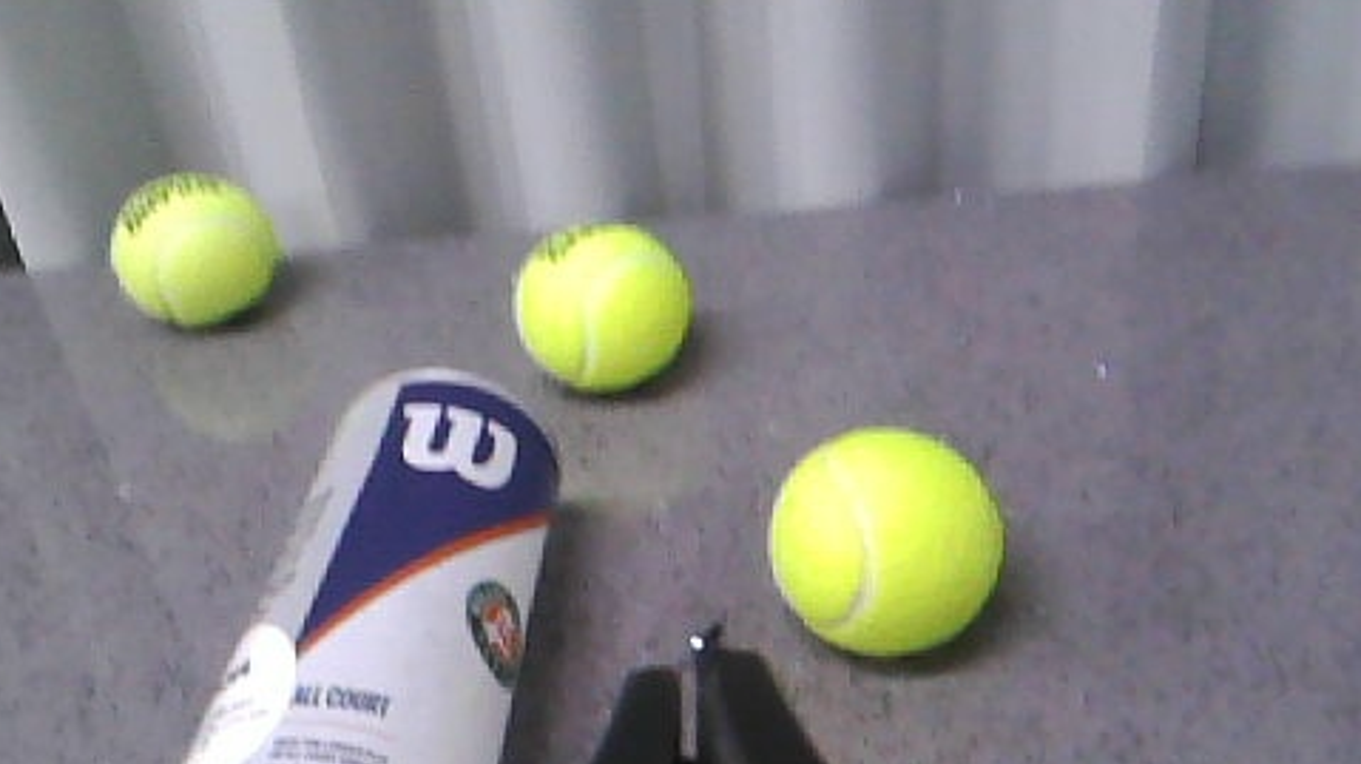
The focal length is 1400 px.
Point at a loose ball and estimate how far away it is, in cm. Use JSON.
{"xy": [887, 543], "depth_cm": 38.1}
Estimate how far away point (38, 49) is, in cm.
65.9
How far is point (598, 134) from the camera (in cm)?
67.8
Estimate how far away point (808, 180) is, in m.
0.694
